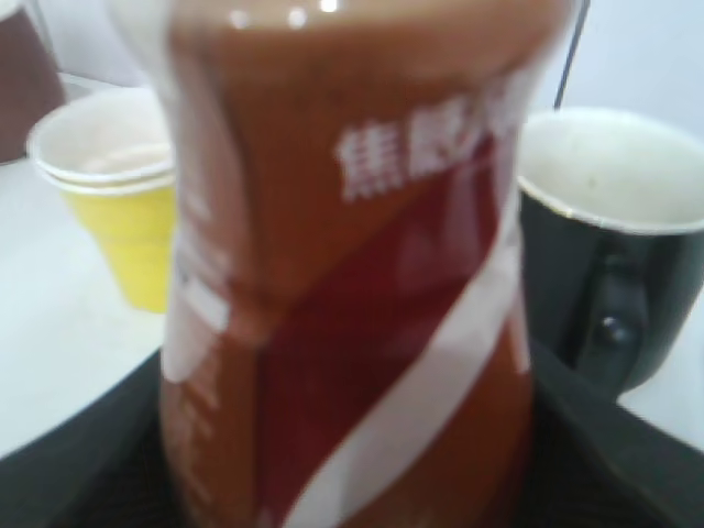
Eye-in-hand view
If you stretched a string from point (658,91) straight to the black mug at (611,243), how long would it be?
25.7 cm

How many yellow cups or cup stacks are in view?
Just one.

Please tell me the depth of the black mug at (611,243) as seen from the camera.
17.5 cm

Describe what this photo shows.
A brown bottle with a dark red patch, a pale diagonal stripe and white Chinese characters fills the middle of the view, close to the camera. Behind it on a white surface are yellow and white cups to the left and a black mug with a white inside to the right. Dark, blurry shapes that look like gripper fingers are at the bottom on both sides of the bottle.

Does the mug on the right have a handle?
Yes, it does.

